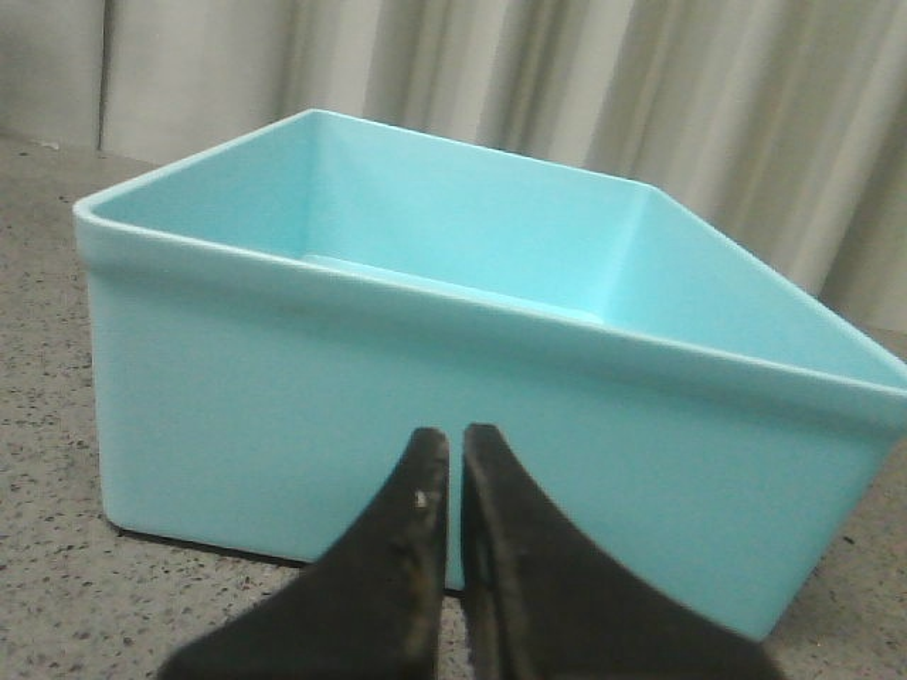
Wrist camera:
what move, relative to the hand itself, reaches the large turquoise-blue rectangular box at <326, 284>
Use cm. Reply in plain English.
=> 3.2 centimeters left, 1.4 centimeters up and 7.7 centimeters forward to reach the large turquoise-blue rectangular box at <326, 284>.
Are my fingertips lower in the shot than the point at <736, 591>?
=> No.
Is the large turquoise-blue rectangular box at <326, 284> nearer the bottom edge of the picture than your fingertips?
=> No.
